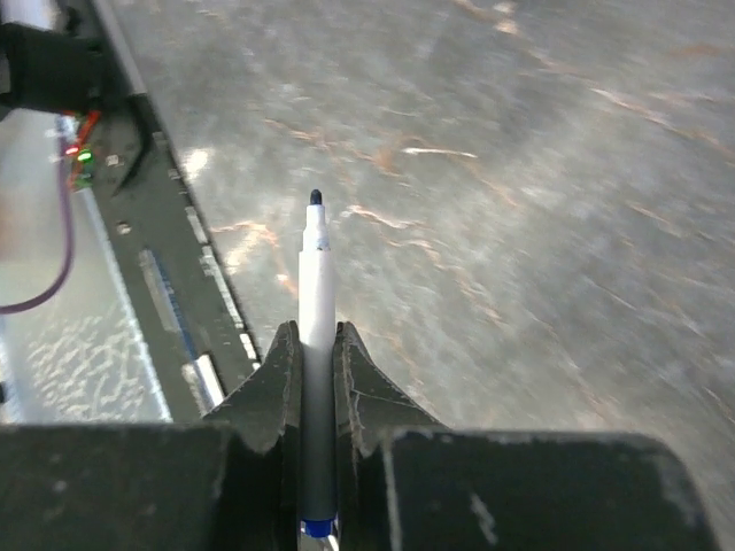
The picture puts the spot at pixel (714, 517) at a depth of 16.6 centimeters.
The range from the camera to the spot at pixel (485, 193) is 20.5 centimeters.
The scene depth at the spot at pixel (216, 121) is 30.9 centimeters.
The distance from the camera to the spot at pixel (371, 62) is 23.4 centimeters.
